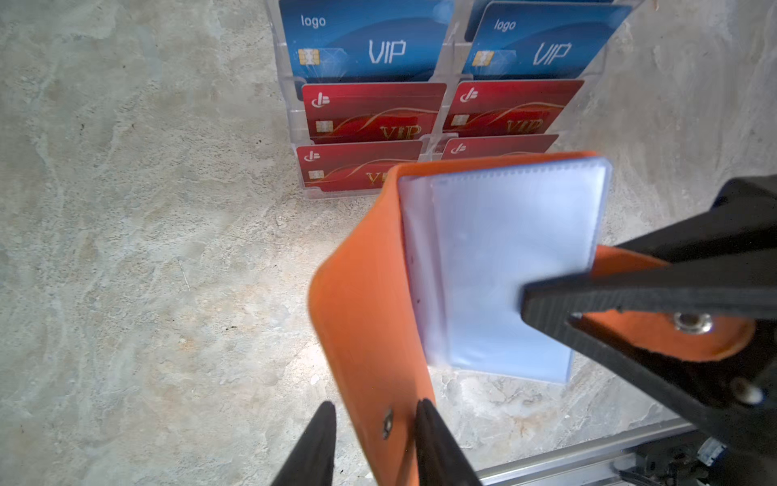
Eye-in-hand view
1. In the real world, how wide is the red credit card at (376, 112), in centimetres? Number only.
3.7
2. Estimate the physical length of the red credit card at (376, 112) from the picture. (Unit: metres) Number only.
0.085
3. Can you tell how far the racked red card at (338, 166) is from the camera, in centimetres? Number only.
19.6
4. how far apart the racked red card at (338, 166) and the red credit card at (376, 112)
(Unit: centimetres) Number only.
4.4
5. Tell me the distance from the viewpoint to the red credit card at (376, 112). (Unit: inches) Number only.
6.8
